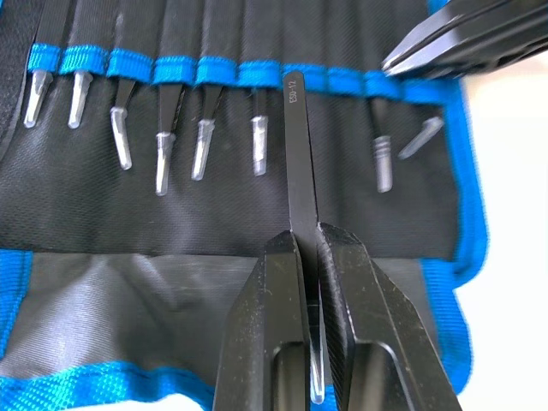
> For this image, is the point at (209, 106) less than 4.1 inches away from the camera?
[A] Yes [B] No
B
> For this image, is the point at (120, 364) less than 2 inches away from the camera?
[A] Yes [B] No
B
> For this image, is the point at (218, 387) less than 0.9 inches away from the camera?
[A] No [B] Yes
A
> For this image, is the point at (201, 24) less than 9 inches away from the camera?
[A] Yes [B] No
A
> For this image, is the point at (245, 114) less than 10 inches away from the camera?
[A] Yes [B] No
A
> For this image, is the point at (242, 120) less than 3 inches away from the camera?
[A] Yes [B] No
B
